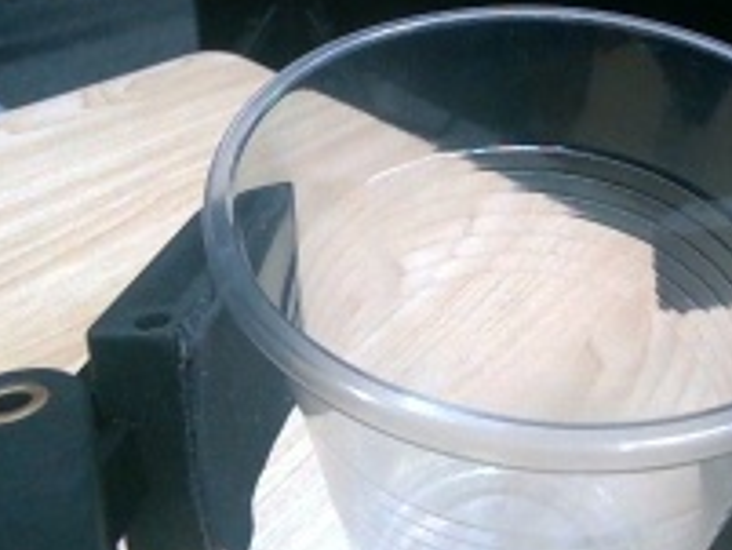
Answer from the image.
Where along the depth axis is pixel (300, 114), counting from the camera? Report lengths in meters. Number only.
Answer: 0.092
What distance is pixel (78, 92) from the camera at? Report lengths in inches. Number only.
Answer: 19.6
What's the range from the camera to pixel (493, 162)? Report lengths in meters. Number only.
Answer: 0.125
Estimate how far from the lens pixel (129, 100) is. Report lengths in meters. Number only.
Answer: 0.497
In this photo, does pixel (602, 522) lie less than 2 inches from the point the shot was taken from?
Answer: no
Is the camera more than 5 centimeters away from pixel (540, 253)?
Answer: yes
